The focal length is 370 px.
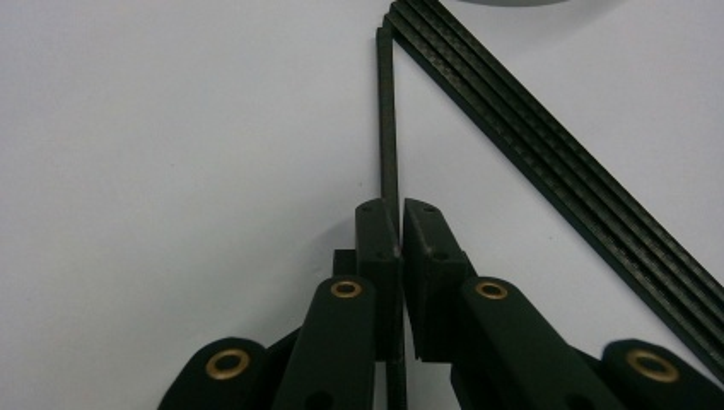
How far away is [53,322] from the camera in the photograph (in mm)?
104

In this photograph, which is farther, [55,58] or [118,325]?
[55,58]

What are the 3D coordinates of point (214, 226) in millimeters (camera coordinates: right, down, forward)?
(-46, 7, 116)

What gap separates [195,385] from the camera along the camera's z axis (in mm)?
52

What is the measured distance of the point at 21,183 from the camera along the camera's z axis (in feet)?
0.39

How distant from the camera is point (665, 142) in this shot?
135mm

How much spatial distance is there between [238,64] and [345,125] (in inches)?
1.95

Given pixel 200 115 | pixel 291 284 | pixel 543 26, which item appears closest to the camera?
pixel 291 284

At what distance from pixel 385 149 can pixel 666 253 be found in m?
0.10

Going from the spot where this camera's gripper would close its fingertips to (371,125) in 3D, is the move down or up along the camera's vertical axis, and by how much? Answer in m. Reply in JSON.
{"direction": "up", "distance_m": 0.036}

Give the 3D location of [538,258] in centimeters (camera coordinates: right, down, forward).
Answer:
(5.6, 1.7, 11.6)

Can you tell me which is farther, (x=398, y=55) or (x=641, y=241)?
(x=398, y=55)

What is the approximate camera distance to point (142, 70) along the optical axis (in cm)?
13.8

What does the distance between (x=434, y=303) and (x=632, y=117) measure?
4.78 inches

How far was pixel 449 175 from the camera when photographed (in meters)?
0.13

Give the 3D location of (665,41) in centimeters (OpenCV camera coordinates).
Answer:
(12.8, -6.9, 15.5)

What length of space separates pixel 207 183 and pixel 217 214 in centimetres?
1.2

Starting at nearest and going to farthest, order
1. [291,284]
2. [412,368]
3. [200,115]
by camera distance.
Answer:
[412,368], [291,284], [200,115]

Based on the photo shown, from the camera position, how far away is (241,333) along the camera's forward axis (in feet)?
0.34

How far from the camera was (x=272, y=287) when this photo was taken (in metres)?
0.11

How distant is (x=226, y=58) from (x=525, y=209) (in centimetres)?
12.2

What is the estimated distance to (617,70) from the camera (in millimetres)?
148

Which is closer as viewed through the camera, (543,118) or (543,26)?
(543,118)

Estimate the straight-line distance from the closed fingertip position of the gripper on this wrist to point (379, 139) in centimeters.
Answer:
3.5

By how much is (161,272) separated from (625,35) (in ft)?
0.66

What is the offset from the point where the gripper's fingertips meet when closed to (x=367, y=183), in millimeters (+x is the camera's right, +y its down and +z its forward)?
(-8, -15, 10)

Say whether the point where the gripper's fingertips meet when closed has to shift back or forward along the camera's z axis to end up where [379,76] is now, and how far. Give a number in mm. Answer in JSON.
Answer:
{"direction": "forward", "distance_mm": 25}
